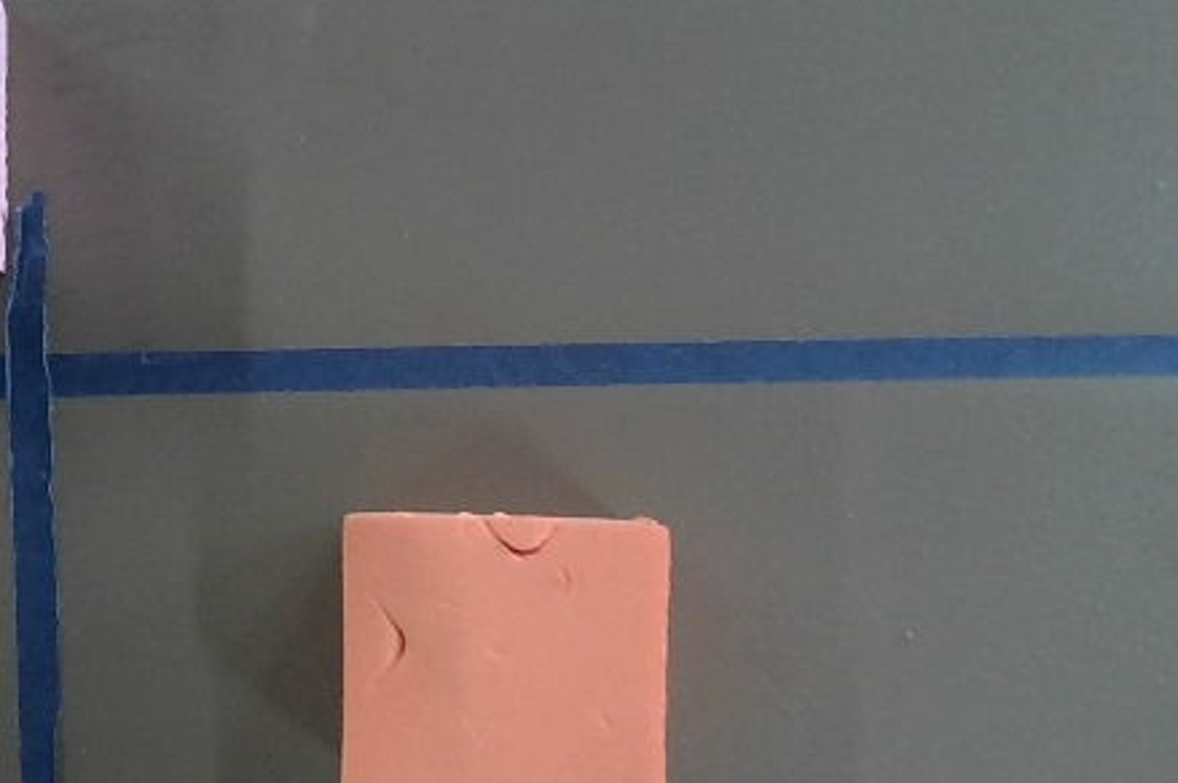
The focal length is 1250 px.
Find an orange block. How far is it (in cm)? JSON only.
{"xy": [503, 631], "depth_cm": 22.9}
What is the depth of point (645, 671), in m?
0.231
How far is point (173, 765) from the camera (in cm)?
28.3
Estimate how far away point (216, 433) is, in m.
0.283
